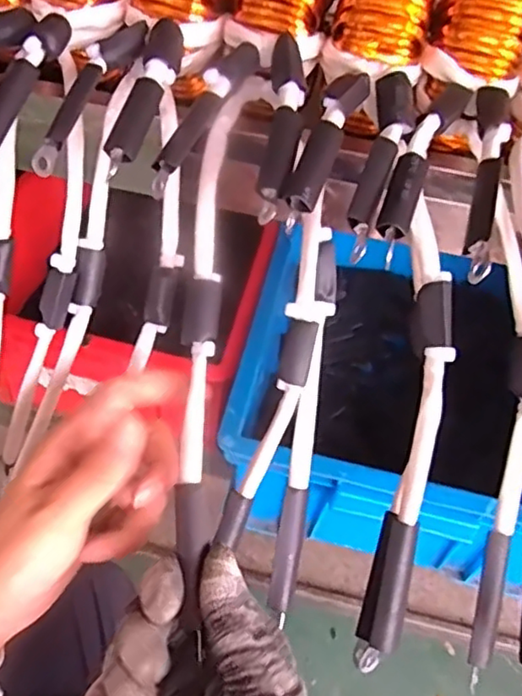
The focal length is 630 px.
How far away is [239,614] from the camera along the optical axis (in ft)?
0.850

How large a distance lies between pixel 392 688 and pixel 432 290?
98.9 cm

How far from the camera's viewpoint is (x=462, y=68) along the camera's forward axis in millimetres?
315

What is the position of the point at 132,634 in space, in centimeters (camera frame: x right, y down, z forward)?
(-5.3, 11.6, 25.8)

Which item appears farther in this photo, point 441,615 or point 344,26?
point 441,615

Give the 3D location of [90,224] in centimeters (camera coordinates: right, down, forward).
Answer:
(-9.4, -6.8, 34.1)

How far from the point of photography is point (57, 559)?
274 millimetres

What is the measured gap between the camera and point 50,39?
11.83 inches

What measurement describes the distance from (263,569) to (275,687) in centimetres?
82.0

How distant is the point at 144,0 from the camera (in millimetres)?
325

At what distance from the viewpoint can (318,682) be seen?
1085mm

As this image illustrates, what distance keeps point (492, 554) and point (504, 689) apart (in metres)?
0.971

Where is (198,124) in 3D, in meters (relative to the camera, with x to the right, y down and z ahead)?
(-0.029, -0.104, 0.289)

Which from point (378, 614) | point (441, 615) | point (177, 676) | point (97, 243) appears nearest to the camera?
point (177, 676)

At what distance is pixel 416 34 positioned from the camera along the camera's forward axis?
1.047 feet

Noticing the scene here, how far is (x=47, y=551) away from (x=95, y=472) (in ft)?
0.124

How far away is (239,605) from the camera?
262mm

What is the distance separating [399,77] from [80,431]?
228mm

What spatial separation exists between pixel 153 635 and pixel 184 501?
0.185 ft

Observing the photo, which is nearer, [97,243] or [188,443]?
[188,443]

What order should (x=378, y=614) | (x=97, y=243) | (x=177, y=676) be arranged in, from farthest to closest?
(x=97, y=243) → (x=378, y=614) → (x=177, y=676)

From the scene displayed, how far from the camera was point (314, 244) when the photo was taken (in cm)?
31.1
